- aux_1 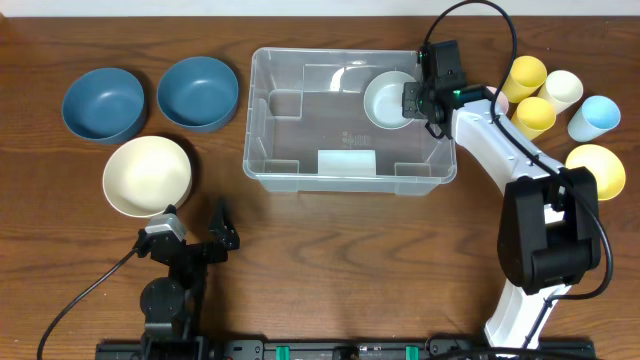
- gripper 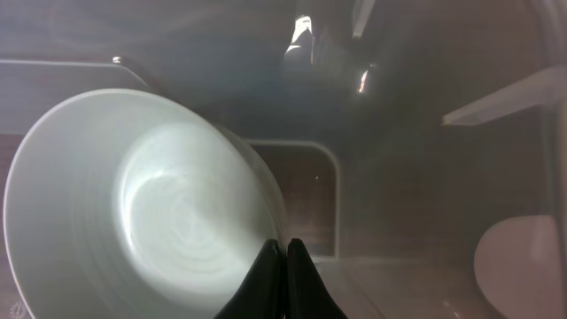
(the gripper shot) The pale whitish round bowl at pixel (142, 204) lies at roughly 136 mm from the camera.
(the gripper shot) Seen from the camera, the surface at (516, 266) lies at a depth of 168 mm.
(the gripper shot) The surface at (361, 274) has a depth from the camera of 170 mm.
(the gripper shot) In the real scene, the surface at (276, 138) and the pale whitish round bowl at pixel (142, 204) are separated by 86 mm, point to point.
